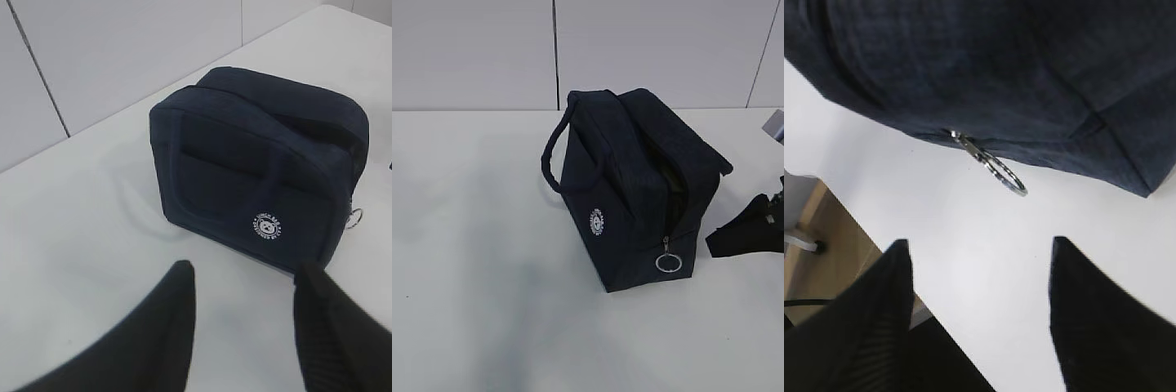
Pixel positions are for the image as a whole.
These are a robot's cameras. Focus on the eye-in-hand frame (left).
The lateral move that lines the hand up with the bag at (x=254, y=163) is 1.2 cm right.
The approach depth from the fingertips to the bag at (x=254, y=163) is about 25.5 cm.
